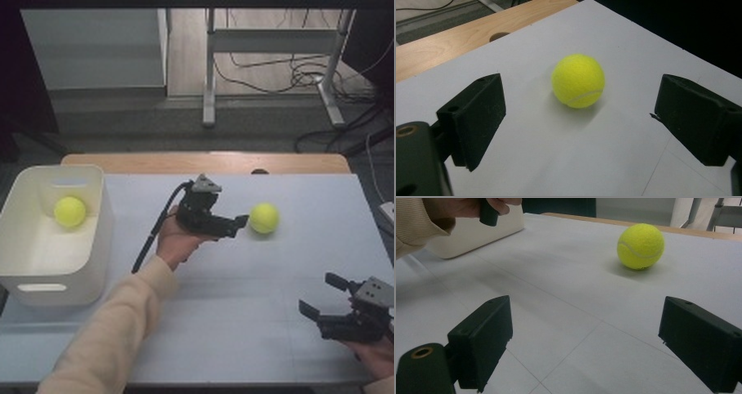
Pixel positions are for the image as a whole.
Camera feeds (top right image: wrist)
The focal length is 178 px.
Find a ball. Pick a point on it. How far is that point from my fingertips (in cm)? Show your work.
Where the fingertips would meet: at (576, 90), depth: about 10.8 cm
Ball: at (578, 81), depth: about 19.2 cm
Ahead = object depth - fingertip depth = 19.2 - 10.8 = 8.4 cm
Right of the fingertips: about 0.6 cm
Down from the fingertips: about -1.4 cm
Total distance = sqrt(ahead^2 + right^2 + down^2) = sqrt(8.4^2 + 0.6^2 + (-1.4)^2) = 8.5 cm
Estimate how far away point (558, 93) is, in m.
0.210
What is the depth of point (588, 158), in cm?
20.0
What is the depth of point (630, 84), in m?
0.284
